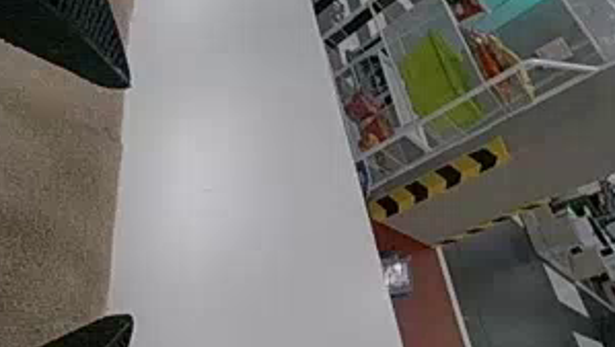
Estimate how far from the lens pixel (566, 257) is. In m, please. Format: JSON
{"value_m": 7.26}

What's the depth of pixel (459, 272) in this frame (m)? Format: JSON
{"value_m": 3.31}

Distance of pixel (147, 196) from camera < 0.2 m? Format: JSON
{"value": false}

From where this photo was taken, how far away is pixel (504, 116) (m)? Format: JSON
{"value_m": 1.72}

Pixel (420, 76): how much farther than pixel (299, 99) (m)? Format: JSON
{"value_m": 1.10}

